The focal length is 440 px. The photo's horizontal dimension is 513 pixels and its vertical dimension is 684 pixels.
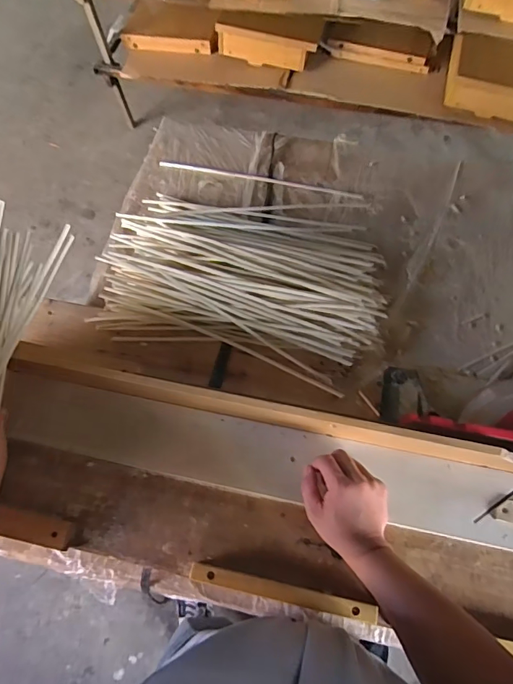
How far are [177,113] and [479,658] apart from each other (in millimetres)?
2463

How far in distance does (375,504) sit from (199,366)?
0.392m

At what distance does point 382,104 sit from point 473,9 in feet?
1.391

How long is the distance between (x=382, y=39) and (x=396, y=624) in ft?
6.576

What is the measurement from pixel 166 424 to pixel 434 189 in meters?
0.825

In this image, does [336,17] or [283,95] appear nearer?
[336,17]

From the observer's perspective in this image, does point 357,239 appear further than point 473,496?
Yes

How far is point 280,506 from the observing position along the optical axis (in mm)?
559

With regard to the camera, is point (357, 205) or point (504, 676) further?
point (357, 205)

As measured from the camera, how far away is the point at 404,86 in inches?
71.42

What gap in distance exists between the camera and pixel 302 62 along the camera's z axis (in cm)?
183.4

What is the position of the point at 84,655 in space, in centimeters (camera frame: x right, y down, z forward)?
(-49.1, 89.3, 116.8)

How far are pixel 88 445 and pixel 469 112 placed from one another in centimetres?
179.8

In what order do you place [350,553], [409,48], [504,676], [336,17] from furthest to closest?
[409,48]
[336,17]
[350,553]
[504,676]

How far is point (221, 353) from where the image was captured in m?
0.773

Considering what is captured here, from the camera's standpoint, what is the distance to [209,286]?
0.787m

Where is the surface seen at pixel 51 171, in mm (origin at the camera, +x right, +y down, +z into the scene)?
(-972, -799, 2141)

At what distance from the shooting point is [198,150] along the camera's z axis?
1.063 metres

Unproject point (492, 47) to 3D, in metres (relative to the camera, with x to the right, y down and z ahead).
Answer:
(0.788, -0.975, 1.570)

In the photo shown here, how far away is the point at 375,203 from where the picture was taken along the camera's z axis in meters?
0.975

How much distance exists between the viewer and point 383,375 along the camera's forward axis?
0.744 meters

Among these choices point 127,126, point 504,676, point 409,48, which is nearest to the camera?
point 504,676

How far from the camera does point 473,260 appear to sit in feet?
2.965
